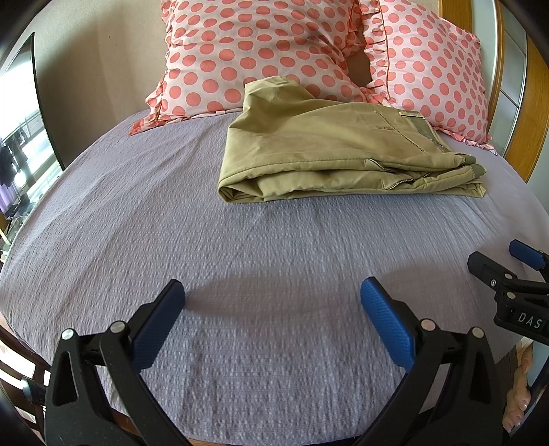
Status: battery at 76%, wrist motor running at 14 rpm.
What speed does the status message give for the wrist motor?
The wrist motor is running at 14 rpm.
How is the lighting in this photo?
Bright and fairly even
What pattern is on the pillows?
Reddish polka dots
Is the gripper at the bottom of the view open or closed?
The gripper is open, with its two fingers spread apart.
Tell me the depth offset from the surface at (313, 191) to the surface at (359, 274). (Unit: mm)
-40
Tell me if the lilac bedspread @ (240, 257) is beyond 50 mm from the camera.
Yes
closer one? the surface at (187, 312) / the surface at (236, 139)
surface at (187, 312)
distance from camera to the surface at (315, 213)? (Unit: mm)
158
